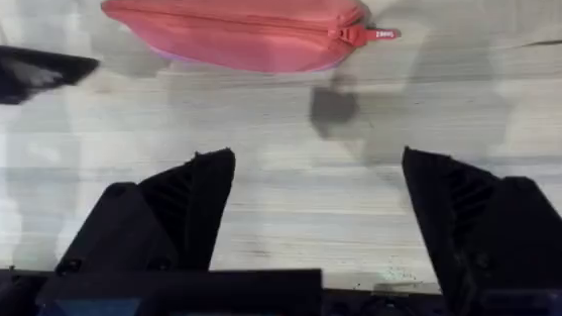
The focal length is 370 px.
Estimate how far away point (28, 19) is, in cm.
43.1
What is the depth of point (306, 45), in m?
0.308
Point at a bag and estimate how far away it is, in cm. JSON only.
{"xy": [261, 25], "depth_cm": 30.9}
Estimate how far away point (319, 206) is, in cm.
42.3
